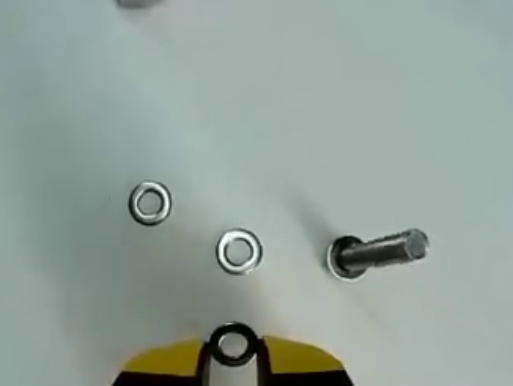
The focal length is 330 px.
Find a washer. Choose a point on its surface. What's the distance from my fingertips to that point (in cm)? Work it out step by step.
Where the fingertips would meet: at (246, 330), depth ≈ 12.8 cm
Washer: at (235, 235), depth ≈ 14.4 cm
Forward = object depth - fingertip depth = 14.4 - 12.8 = 1.6 cm
Right of the fingertips ≈ -0.4 cm
Down from the fingertips ≈ -3.8 cm
Total distance = sqrt(forward^2 + right^2 + down^2) = sqrt(1.6^2 + (-0.4)^2 + (-3.8)^2) = 4.1 cm
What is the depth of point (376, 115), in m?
0.159
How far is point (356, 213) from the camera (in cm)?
14.6
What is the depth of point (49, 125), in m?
0.158
